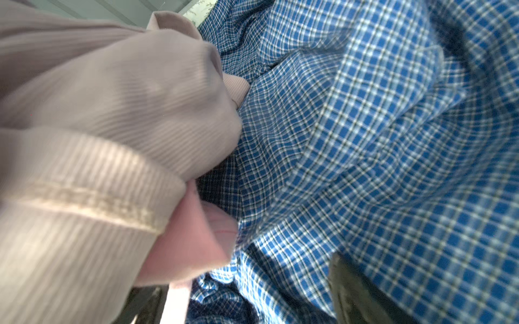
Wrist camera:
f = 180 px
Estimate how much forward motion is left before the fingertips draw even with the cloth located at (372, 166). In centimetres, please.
Ignoring sideways offset, the cloth located at (372, 166) is ahead of the fingertips along the tool axis by 2.1 centimetres.
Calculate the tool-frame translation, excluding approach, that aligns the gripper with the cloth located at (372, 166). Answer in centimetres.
The alignment correction needed for the cloth located at (372, 166) in gripper coordinates is 6.4 centimetres right and 4.1 centimetres up.
